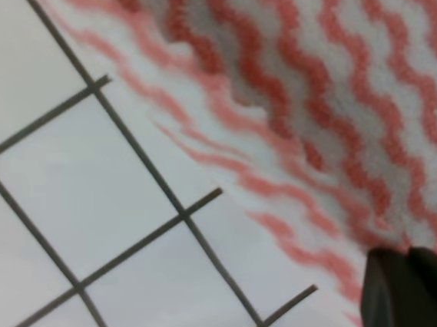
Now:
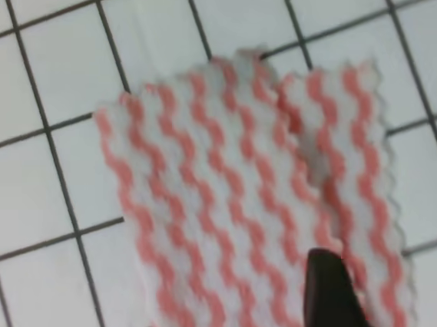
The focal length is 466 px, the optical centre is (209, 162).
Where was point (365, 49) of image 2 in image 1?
out of view
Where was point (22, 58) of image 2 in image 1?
out of view
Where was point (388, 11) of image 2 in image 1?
out of view
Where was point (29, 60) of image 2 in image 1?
out of view
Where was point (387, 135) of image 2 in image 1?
out of view
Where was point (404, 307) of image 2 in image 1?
out of view
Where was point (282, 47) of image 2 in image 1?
out of view
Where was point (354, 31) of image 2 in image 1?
out of view
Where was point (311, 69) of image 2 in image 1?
out of view
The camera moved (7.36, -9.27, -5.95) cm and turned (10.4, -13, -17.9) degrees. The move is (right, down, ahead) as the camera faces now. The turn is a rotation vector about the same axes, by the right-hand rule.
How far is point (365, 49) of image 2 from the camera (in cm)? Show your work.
In image 1: out of view, so can't triangulate
Depth: about 21.7 cm
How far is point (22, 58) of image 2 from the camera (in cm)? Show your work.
In image 1: out of view, so can't triangulate
Depth: about 23.2 cm
